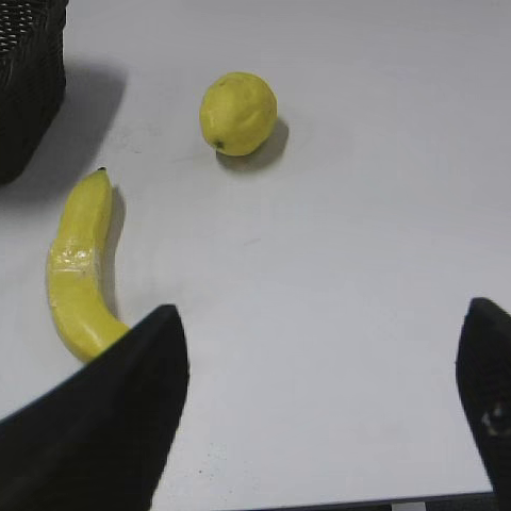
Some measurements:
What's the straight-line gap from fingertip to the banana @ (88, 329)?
Approx. 25 centimeters
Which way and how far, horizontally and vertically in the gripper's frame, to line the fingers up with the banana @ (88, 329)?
Left by 14 centimeters; down by 11 centimeters
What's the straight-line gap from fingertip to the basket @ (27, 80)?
Approx. 39 centimeters
